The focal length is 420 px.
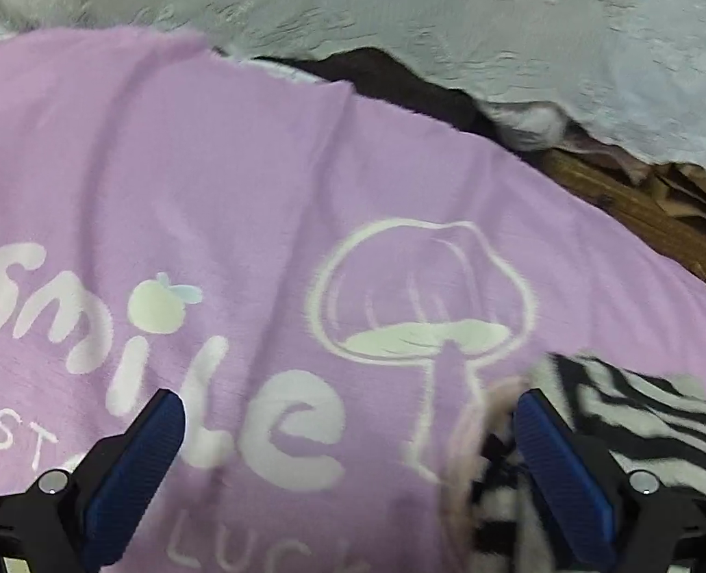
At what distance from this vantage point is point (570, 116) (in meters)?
0.432

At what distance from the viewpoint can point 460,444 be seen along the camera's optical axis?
210 mm

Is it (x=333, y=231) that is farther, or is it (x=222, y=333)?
(x=333, y=231)

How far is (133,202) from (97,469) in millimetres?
204

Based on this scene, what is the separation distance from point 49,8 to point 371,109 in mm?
493

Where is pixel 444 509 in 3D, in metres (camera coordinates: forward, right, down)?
(0.183, 0.045, 0.110)

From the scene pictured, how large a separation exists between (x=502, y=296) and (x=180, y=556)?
0.252m

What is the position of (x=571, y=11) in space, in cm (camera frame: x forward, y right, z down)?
(34.8, 24.4, -30.4)

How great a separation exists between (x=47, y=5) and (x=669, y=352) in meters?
0.832

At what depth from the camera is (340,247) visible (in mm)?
269

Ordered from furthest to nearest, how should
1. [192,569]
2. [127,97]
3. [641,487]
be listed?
[127,97], [192,569], [641,487]

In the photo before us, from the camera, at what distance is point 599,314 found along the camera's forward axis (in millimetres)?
287

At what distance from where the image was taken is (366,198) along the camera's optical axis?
298mm

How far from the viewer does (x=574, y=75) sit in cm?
39.6

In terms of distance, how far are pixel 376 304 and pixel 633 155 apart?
0.423 m

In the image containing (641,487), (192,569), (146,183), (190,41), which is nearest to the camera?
(641,487)

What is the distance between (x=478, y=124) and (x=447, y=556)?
46.4 centimetres

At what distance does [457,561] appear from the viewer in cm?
16.7

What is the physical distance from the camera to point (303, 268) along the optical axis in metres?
0.251

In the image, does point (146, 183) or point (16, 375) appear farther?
point (146, 183)

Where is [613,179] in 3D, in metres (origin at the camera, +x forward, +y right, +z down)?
(0.478, 0.353, -0.144)

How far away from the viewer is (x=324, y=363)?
222 millimetres

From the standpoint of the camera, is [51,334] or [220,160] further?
[220,160]
